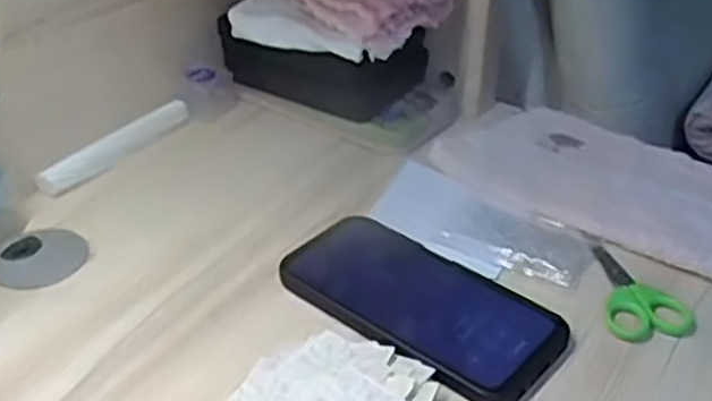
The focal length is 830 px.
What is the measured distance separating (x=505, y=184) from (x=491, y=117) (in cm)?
12.2

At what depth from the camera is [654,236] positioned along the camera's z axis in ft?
1.744

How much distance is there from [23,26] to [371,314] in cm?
30.1

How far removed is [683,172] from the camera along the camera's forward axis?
0.606 meters

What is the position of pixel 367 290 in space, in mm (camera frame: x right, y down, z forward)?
(7, 52, 483)

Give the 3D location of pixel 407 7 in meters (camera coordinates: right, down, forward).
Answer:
(0.037, -0.139, 0.601)

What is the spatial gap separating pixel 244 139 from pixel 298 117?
0.157 ft

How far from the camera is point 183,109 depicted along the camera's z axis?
67.0 centimetres

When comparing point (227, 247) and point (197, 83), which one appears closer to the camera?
point (227, 247)

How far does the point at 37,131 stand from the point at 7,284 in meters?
0.124

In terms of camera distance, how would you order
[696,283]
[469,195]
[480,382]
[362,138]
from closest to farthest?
[480,382] < [696,283] < [469,195] < [362,138]

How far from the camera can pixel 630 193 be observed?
0.575 metres

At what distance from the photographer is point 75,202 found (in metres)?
0.596

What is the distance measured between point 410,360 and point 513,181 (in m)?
0.194

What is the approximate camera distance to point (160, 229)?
1.851 ft

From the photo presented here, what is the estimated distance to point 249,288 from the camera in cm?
51.0

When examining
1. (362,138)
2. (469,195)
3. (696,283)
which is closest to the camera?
(696,283)

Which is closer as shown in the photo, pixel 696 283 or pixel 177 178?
pixel 696 283

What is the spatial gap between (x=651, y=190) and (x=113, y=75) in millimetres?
403

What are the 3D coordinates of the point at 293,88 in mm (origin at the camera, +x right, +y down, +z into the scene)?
(-50, -90, 672)

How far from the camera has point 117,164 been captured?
0.634 m

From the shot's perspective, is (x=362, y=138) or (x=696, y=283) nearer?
(x=696, y=283)

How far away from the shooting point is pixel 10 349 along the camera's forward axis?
462mm
